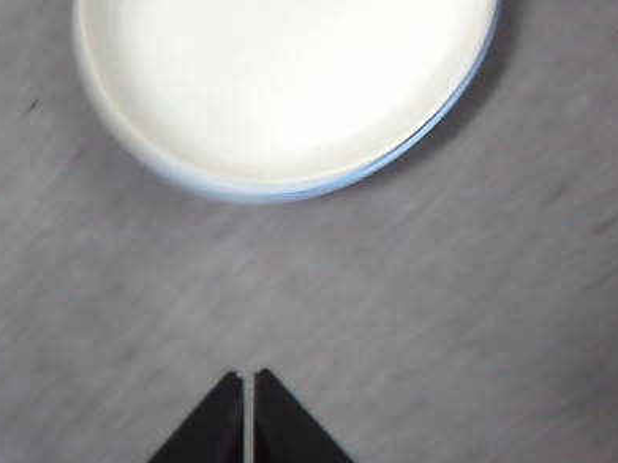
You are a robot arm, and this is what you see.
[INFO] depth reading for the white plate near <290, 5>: 37 cm.
